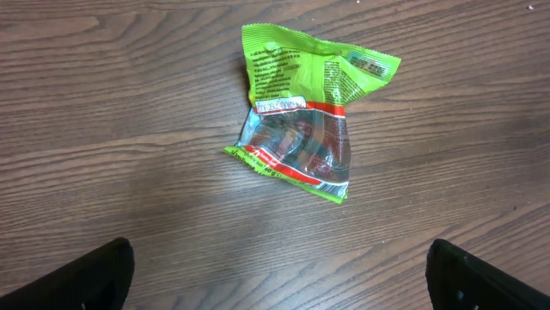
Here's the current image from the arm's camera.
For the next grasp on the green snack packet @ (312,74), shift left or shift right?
Easy: right.
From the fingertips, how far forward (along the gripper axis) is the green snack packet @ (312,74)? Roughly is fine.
The green snack packet @ (312,74): 7 in.
